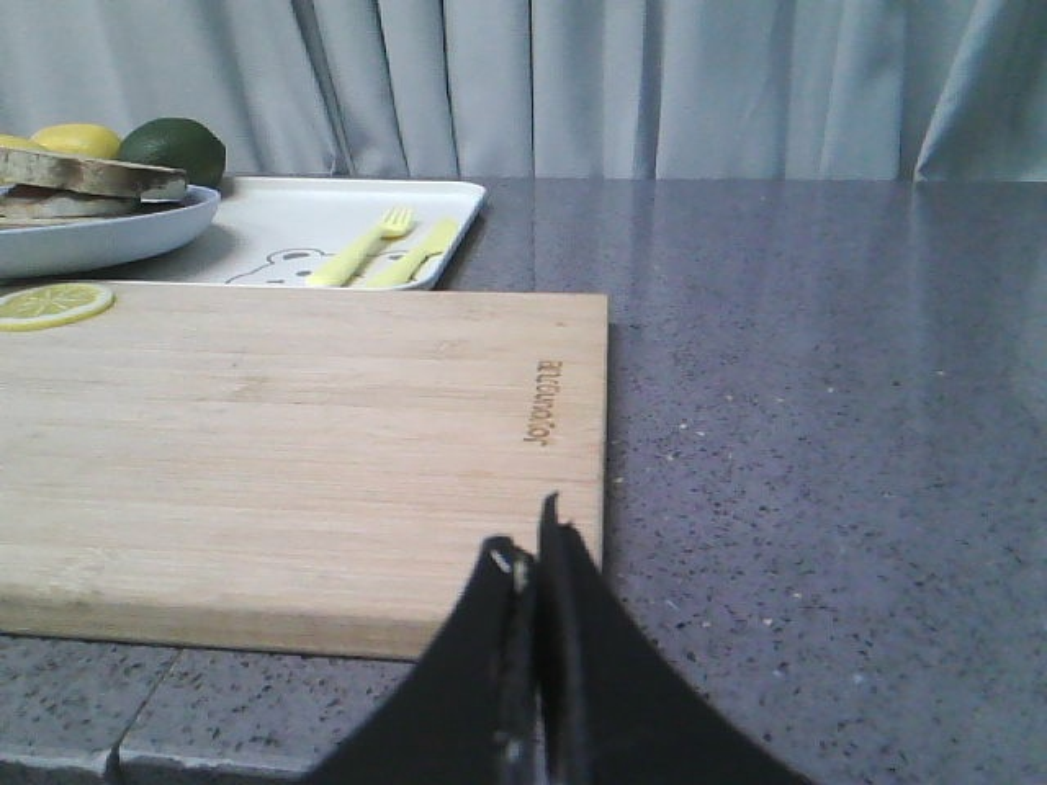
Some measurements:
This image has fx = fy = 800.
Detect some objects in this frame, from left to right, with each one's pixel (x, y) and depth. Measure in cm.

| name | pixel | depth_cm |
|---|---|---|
| sandwich | [36, 187] | 49.0 |
| lemon slice | [54, 305] | 40.2 |
| white plate | [72, 247] | 43.4 |
| yellow lemon | [98, 141] | 63.9 |
| white tray | [265, 231] | 58.4 |
| wooden cutting board | [321, 471] | 26.8 |
| yellow fork | [395, 223] | 58.0 |
| yellow knife | [440, 237] | 55.6 |

